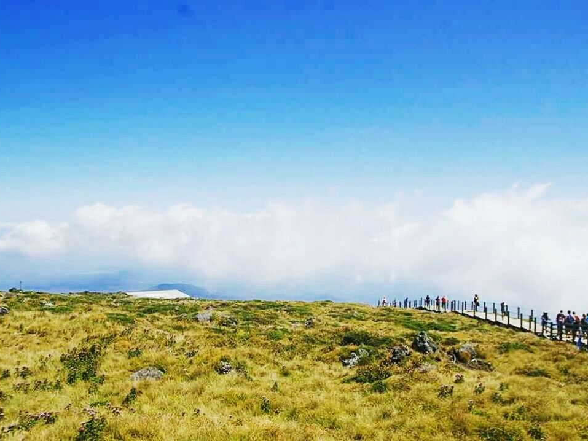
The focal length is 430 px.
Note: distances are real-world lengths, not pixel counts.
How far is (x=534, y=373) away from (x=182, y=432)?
59.1 feet

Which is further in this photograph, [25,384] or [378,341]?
[378,341]

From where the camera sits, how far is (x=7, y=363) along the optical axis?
19650mm

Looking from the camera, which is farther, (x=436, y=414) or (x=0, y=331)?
(x=0, y=331)

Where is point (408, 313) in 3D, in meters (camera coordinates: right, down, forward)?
(13.93, 11.33, 51.33)

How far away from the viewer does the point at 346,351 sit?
2557 cm

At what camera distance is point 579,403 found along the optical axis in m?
16.0

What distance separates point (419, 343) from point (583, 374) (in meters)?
8.77

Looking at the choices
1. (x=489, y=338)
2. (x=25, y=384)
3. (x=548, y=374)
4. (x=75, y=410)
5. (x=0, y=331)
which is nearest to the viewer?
(x=75, y=410)

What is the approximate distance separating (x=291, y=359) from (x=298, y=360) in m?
0.43

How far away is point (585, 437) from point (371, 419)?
642cm

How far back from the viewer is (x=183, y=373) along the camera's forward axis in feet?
64.6

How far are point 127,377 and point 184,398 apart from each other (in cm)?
413

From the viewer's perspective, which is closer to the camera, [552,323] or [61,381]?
[61,381]

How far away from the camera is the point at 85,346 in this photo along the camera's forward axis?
77.0ft

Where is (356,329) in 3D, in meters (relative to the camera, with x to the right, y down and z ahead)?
(4.87, 8.57, 33.27)

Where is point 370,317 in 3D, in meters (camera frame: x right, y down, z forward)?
(8.28, 10.45, 45.67)

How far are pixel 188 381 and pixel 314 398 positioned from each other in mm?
5849

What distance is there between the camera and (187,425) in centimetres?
1277

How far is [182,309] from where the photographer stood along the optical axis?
136 ft

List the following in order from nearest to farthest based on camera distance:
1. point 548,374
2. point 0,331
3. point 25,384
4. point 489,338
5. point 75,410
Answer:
point 75,410 → point 25,384 → point 548,374 → point 0,331 → point 489,338

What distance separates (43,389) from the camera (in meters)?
16.8

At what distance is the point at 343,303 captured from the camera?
6172 cm
